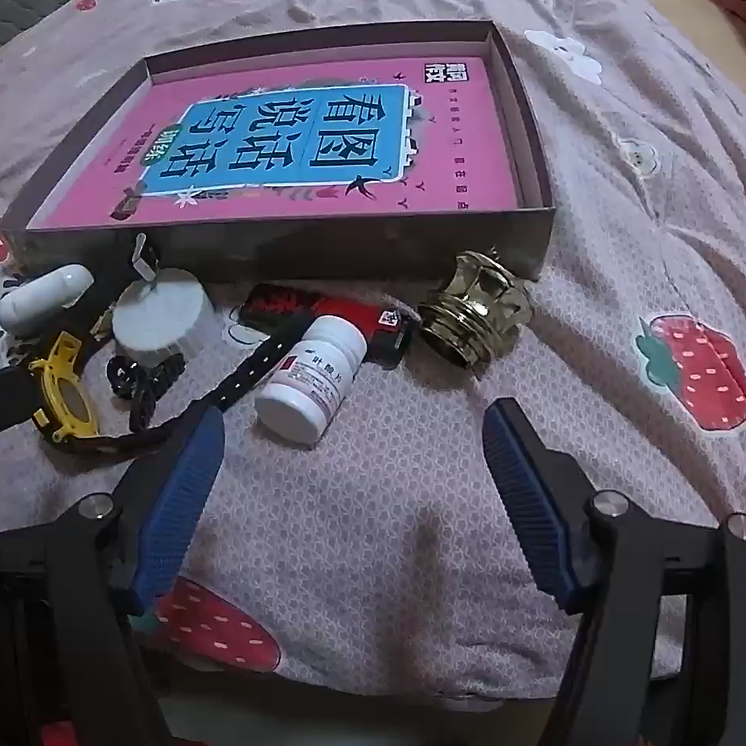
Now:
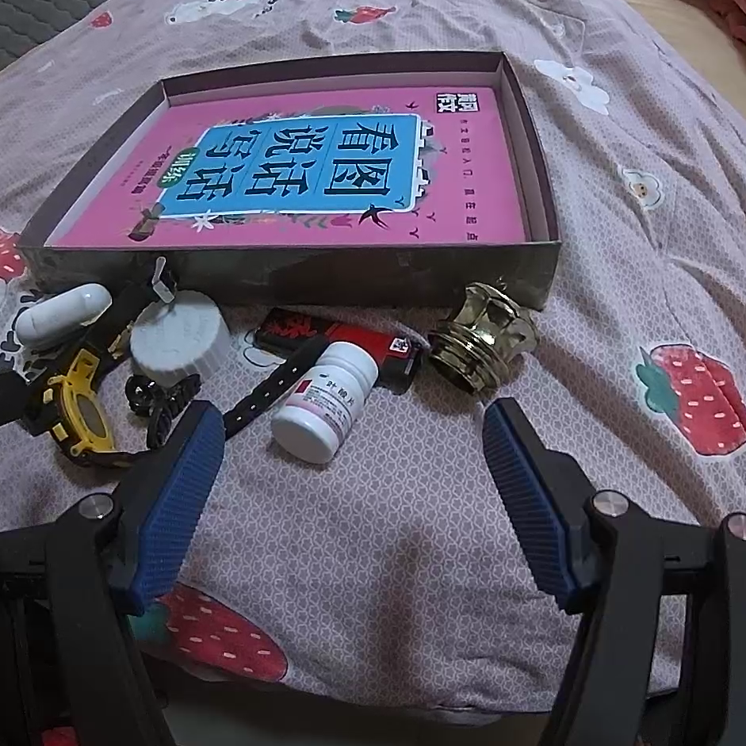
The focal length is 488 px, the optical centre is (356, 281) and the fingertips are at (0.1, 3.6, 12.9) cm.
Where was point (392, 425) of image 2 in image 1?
[382, 402]
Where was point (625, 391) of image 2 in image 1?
[625, 363]
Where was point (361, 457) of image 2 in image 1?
[350, 435]
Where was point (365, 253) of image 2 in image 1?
[352, 223]
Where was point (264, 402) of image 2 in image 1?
[249, 380]
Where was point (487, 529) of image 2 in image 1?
[483, 510]
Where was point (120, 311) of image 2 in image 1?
[101, 291]
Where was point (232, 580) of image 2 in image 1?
[220, 568]
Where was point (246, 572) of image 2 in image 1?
[235, 559]
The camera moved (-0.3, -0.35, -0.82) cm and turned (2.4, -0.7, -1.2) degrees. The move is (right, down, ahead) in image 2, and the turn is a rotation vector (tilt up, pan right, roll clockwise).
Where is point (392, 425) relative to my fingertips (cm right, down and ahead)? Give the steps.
Same point in image 1: (382, 402)
Lens distortion: small
With the camera's turn undone = (382, 402) rotated by (-2.4, 0.7, 1.2) degrees = (386, 425)
Disparity in x = 386 - 392 = -6 px, too small to triangulate
Depth ≈ 19.4 cm
Right of the camera ≈ 1.5 cm
Down from the camera ≈ 5.9 cm
From the fingertips = (right, down, depth) - fingertips = (1.5, 5.9, 19.4) - (0.1, 3.6, 12.9) = (1.4, 2.3, 6.5) cm
Between the fingers? no
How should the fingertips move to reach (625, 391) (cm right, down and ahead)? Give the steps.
Same point in image 1: (625, 363)
Lens distortion: too large to triangulate
Depth ≈ 17.2 cm
Right of the camera ≈ 10.9 cm
Down from the camera ≈ 4.4 cm
From the fingertips = (right, down, depth) - fingertips = (10.9, 4.4, 17.2) - (0.1, 3.6, 12.9) = (10.8, 0.8, 4.3) cm
Between the fingers? no
